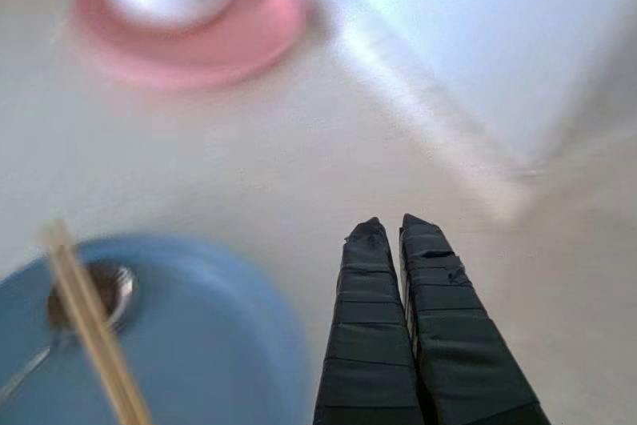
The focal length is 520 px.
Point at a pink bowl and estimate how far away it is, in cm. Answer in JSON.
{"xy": [209, 56], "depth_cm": 45.7}
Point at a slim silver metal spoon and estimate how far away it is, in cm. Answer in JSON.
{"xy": [113, 278], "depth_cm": 33.3}
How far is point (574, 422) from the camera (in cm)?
33.7
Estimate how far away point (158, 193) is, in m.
0.386
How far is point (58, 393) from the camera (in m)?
0.304
